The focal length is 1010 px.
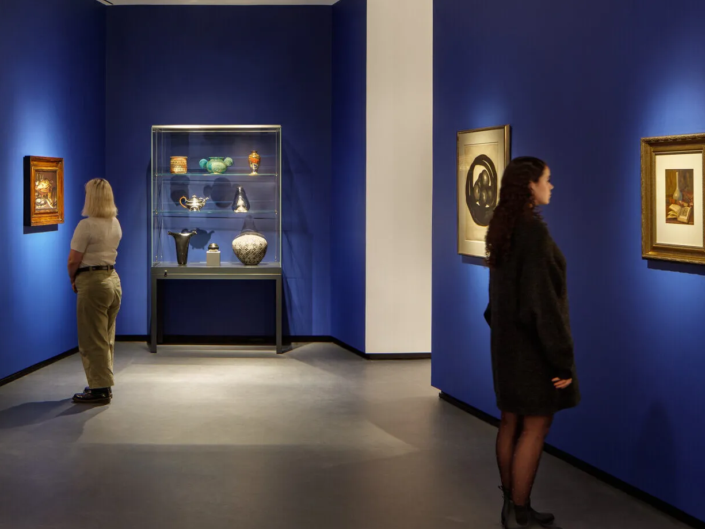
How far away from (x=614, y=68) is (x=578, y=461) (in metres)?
2.24

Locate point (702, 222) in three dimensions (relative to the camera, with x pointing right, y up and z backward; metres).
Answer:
(1.60, 0.20, -4.89)

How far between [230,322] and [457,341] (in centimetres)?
395

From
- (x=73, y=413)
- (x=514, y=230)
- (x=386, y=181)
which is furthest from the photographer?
(x=386, y=181)

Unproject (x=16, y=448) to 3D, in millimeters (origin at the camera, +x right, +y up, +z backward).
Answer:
(-2079, -1143, -6095)

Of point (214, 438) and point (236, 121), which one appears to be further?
point (236, 121)

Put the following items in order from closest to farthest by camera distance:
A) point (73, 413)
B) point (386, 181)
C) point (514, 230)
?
point (514, 230) → point (73, 413) → point (386, 181)

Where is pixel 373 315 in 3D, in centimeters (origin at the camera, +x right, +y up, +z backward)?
(19, -50, -992)

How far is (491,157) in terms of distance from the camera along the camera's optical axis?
7.07 meters

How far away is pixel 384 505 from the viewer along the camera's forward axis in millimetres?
5169

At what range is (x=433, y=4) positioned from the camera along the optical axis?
8.18m

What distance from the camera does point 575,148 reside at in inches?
240

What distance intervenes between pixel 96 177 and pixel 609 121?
256 inches

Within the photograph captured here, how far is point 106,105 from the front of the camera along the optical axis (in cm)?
1074

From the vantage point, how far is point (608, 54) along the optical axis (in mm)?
5676

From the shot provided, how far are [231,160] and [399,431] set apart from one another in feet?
15.1

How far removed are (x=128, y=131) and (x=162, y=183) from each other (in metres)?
0.76

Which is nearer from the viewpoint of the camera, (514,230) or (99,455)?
(514,230)

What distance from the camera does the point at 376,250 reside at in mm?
9885

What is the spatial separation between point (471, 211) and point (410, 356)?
3.01m

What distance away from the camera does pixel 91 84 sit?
10.3 metres

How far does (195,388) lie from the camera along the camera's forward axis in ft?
27.0
